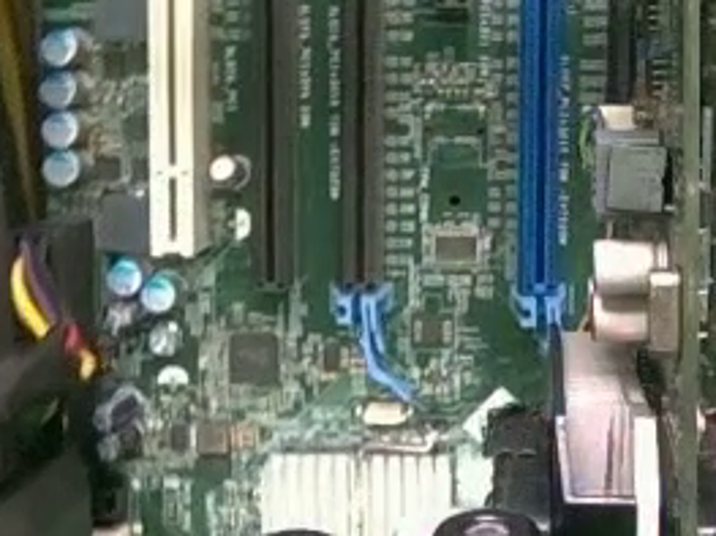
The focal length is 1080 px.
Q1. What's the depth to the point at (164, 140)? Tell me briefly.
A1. It's 24.5 cm away.

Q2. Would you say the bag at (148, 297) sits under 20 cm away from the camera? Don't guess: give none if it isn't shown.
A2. none

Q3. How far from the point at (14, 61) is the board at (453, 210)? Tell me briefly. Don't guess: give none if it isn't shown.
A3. Around 10.2 cm, point to point.

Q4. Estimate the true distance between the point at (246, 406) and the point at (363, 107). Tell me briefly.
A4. 7.7 cm or so.

